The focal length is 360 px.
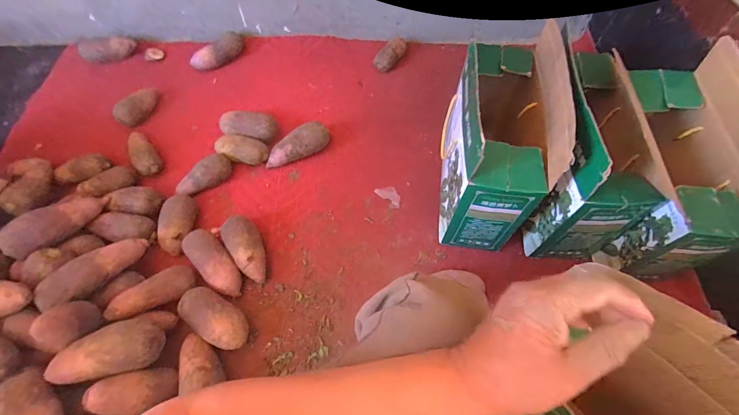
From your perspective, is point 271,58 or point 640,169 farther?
point 271,58

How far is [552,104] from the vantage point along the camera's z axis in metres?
0.63

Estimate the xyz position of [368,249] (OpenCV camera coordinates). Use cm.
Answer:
(-0.2, 9.7, 81.6)

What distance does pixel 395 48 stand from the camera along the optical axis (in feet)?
3.32

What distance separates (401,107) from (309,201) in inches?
14.97

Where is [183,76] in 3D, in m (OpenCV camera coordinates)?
(-0.541, -0.380, 1.032)

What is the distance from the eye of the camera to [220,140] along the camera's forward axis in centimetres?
89.2

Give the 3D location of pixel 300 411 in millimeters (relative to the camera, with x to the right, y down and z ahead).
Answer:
(-46, 138, 241)

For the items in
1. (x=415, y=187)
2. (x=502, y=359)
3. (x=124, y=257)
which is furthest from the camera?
(x=415, y=187)

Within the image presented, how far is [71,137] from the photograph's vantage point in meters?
0.96

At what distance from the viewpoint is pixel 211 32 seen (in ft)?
3.47

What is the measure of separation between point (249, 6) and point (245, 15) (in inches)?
1.14

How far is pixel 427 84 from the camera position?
102.2 cm

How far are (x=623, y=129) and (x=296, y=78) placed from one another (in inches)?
32.33

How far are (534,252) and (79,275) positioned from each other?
88.9 centimetres

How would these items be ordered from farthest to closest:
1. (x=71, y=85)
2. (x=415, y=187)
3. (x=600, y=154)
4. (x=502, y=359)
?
(x=71, y=85)
(x=415, y=187)
(x=600, y=154)
(x=502, y=359)

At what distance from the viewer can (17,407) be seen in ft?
1.70

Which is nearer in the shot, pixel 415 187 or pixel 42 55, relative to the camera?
pixel 415 187

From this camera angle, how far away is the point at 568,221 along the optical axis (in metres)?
0.64

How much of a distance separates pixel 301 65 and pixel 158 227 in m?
0.61

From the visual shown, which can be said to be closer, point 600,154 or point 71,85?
point 600,154

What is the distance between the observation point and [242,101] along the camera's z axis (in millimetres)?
1004

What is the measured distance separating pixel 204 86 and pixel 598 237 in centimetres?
105.9
